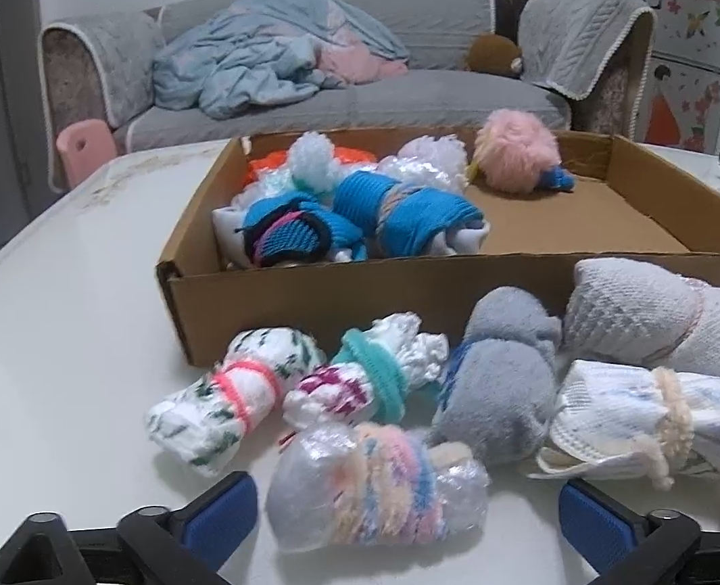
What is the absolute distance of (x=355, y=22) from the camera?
1576mm

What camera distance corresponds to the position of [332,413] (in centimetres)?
16.2

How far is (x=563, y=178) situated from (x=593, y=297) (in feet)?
0.80

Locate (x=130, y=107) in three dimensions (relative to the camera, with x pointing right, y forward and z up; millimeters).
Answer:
(-665, 1287, 550)

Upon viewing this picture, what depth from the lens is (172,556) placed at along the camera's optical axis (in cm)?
7.8

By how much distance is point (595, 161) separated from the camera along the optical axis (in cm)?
41.5

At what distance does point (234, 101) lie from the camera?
1.20 metres

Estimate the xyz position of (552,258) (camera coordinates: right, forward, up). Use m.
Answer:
(0.079, 0.199, 0.016)

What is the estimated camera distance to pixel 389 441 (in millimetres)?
138

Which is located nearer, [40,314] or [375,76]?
[40,314]

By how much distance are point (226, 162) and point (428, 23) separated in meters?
1.59

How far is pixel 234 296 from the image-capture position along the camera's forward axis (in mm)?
206

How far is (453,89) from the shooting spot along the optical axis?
1.33 meters

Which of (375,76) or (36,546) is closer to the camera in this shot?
(36,546)

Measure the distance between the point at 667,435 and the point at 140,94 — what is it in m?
1.56

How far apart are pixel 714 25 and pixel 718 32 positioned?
1.30 inches

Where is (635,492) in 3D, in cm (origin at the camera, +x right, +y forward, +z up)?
(9.6, 14.8, -6.8)

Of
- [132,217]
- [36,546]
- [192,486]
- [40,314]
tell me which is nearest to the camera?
[36,546]

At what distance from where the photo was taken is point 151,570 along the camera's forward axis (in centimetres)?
7.1

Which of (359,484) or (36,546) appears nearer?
(36,546)

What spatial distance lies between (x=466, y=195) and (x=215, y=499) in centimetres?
31.2

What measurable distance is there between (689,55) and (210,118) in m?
1.53

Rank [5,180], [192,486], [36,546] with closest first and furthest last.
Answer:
[36,546] → [192,486] → [5,180]
